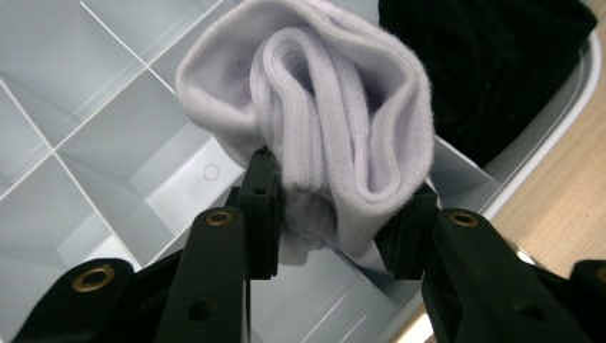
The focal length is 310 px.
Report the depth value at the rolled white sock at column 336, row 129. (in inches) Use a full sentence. Measured from the camera, the rolled white sock at column 336, row 129 is 3.0 inches away.
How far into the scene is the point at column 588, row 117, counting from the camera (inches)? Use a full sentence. The depth of the point at column 588, row 117 is 6.9 inches.
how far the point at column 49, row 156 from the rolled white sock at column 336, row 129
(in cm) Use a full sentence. The straight-line distance between the point at column 49, row 156 and the rolled white sock at column 336, row 129 is 15.2 centimeters.
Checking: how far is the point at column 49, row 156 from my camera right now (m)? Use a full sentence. The depth of the point at column 49, row 156 is 0.150 meters.
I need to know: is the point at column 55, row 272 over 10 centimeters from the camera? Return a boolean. true
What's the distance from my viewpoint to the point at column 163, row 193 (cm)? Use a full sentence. Along the camera's viewing axis, the point at column 163, row 193 is 19.6 centimeters out.
